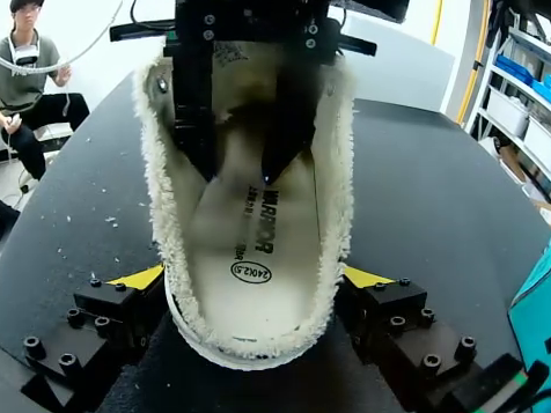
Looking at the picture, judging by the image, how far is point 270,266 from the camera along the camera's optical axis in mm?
108

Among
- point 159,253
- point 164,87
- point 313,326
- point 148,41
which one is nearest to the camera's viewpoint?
point 313,326

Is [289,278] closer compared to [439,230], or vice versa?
[289,278]

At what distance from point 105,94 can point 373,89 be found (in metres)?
1.651

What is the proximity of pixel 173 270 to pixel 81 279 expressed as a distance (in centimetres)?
8.3

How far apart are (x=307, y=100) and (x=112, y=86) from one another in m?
1.684

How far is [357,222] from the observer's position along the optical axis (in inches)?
6.65

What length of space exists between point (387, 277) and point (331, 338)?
55 millimetres

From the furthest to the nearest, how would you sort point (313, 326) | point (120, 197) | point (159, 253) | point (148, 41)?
point (148, 41) → point (120, 197) → point (159, 253) → point (313, 326)

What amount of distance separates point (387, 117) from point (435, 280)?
0.283 metres

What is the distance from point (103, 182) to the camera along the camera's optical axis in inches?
6.40

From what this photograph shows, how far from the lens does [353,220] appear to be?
170 millimetres

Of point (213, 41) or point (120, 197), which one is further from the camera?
point (120, 197)

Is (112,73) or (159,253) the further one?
(112,73)

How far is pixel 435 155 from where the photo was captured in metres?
0.269

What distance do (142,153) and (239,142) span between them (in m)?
0.103

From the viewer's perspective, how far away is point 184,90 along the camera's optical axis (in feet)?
0.339

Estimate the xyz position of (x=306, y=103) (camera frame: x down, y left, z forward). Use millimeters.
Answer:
(-54, -17, 120)

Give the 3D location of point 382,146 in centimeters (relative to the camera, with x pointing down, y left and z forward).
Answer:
(-6.7, -12.7, 26.0)

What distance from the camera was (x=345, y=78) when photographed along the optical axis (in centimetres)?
9.7

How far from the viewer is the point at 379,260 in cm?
14.6

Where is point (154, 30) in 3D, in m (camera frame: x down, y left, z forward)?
(-0.082, 0.056, 0.082)

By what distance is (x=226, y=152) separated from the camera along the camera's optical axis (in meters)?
0.156
